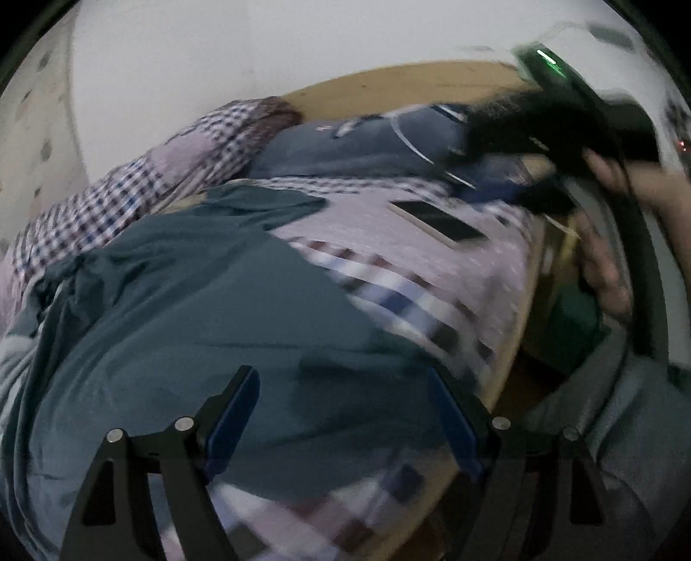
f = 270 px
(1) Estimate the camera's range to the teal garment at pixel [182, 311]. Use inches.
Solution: 9.5 inches.
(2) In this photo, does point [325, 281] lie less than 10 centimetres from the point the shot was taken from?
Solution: No.
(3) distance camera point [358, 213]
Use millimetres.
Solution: I'd estimate 409 millimetres.
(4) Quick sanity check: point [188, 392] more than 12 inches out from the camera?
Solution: No.
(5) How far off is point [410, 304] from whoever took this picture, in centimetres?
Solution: Depth: 22.4 centimetres.
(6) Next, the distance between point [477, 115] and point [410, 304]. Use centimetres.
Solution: ~15.9 centimetres
